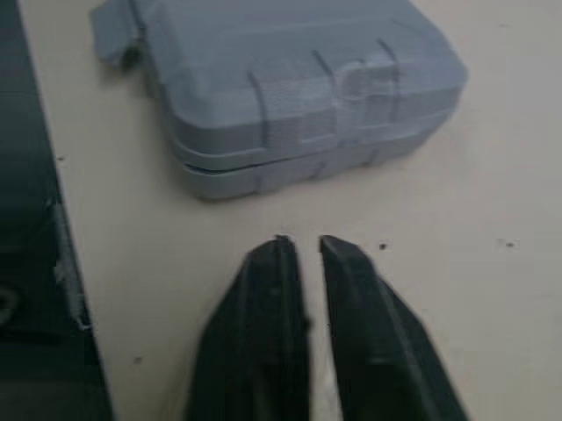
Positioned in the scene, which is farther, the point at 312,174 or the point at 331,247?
the point at 312,174

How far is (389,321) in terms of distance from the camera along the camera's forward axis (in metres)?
0.06

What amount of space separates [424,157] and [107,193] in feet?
0.43

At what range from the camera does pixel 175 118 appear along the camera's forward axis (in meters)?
0.11

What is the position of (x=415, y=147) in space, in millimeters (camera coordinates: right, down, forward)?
(57, -28, 147)

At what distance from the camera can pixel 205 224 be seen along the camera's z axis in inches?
4.92

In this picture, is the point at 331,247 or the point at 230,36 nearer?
the point at 331,247

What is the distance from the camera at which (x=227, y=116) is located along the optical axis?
0.10m

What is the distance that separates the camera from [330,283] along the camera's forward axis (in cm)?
7.8

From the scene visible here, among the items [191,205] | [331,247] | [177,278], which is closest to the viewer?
[331,247]

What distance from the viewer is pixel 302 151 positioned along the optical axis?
0.397ft

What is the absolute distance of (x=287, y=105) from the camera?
10.5 centimetres

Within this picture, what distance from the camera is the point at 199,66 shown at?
4.24 inches

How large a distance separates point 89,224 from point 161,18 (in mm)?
79

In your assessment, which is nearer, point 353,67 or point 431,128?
point 353,67

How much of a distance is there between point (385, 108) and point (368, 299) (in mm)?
79

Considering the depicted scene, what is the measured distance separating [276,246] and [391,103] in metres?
0.07

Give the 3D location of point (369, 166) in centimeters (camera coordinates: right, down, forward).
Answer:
(3.7, -2.0, 14.7)

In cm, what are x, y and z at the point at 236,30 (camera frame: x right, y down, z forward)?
(-1.6, -6.4, 12.0)

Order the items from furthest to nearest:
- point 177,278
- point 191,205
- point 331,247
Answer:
point 191,205
point 177,278
point 331,247

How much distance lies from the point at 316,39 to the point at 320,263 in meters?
0.08

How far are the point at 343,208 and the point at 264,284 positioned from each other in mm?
71

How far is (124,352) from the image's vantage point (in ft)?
0.32
